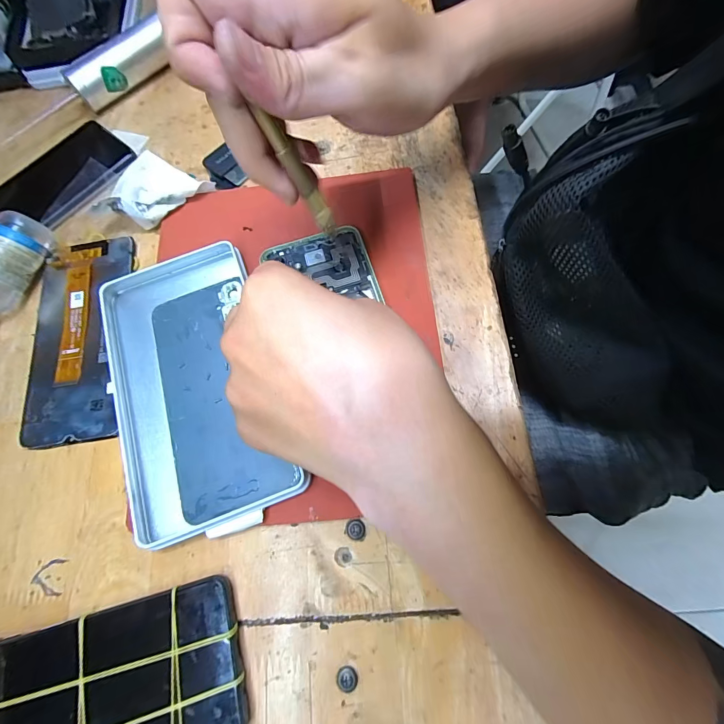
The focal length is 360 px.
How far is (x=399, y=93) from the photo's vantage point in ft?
0.519

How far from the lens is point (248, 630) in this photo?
7.79 inches

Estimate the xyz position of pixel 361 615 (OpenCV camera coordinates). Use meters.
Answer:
(0.000, 0.139, 0.198)

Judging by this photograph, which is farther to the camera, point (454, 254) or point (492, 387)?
point (454, 254)

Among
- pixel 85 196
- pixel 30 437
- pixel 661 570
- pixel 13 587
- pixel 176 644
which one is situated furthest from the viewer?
pixel 661 570

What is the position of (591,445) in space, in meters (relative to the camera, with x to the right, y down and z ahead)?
(0.203, 0.074, 0.320)

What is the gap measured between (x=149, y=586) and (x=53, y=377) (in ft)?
0.509

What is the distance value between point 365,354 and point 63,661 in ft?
0.758

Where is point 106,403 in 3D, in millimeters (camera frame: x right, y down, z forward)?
(-172, 28, 244)

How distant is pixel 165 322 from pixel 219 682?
213 mm

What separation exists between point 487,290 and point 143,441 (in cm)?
24.7

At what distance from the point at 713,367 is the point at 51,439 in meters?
0.440

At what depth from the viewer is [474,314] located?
0.249 meters

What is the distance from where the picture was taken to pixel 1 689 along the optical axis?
7.30 inches

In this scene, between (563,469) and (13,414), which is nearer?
(13,414)

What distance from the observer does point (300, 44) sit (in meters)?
0.144

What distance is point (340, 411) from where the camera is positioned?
12.9 cm

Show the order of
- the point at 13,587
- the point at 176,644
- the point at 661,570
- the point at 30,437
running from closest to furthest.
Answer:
the point at 176,644, the point at 13,587, the point at 30,437, the point at 661,570

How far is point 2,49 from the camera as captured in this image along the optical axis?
0.348 metres

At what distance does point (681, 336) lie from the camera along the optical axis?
0.250 metres

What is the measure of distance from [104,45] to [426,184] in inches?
12.46

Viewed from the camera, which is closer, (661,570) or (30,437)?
(30,437)

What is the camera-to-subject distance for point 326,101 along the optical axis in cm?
15.2
